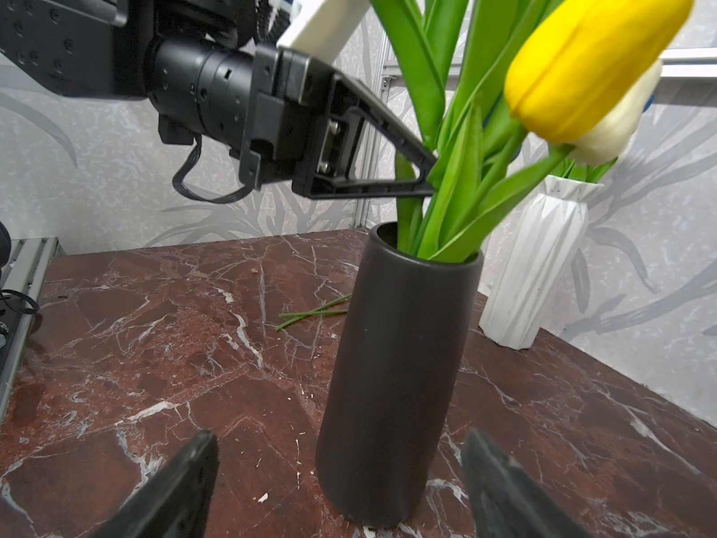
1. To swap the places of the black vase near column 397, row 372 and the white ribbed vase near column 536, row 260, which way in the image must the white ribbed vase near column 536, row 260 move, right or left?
left
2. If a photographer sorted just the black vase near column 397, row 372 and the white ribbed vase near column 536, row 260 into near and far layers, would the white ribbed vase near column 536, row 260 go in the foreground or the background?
the background
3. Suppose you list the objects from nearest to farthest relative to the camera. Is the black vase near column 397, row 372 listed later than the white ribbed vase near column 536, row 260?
no
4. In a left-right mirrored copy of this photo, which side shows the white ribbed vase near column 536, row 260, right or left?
left
